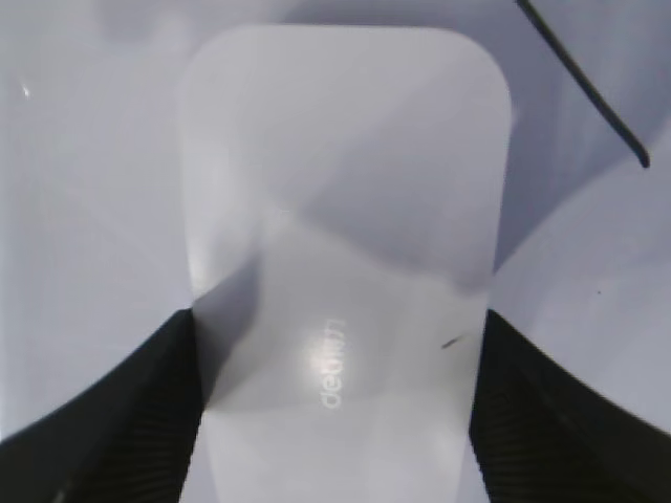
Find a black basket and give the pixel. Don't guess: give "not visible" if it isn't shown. not visible
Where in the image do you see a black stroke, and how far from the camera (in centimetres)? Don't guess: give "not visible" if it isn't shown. (x=586, y=88), 11.9 cm
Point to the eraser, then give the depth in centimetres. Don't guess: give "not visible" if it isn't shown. (x=342, y=210), 9.5 cm
